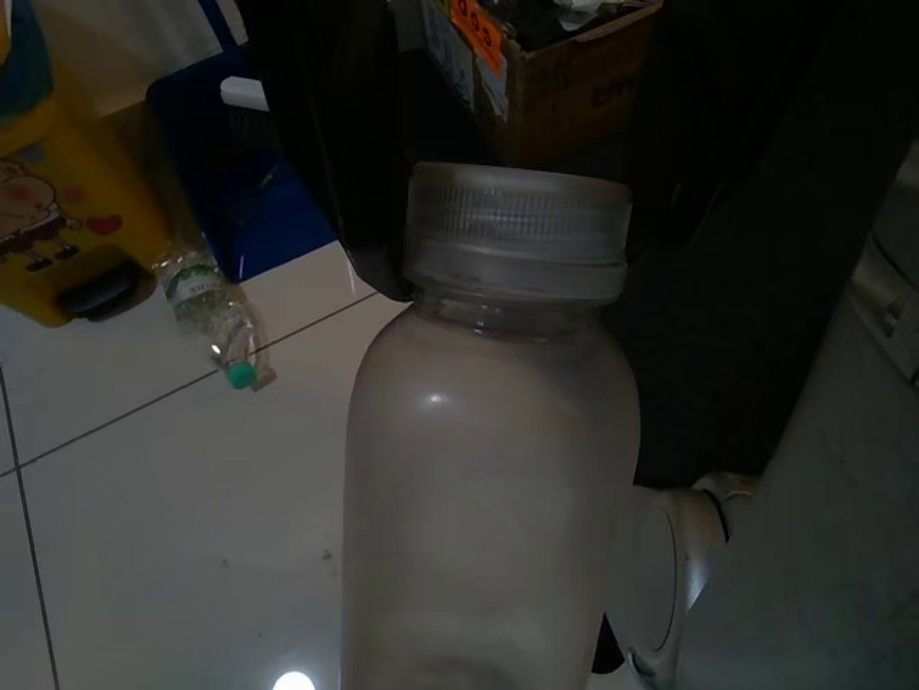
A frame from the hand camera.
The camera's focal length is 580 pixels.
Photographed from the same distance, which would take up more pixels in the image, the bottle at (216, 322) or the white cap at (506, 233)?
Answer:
the bottle
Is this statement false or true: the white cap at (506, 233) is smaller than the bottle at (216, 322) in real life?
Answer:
true
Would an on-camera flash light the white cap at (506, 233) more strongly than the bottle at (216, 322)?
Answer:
yes
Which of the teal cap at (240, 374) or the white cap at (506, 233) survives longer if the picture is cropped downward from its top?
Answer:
the teal cap
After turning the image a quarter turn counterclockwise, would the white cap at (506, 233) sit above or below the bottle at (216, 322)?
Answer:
above
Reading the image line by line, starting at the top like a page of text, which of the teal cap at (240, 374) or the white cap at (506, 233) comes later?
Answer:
the teal cap
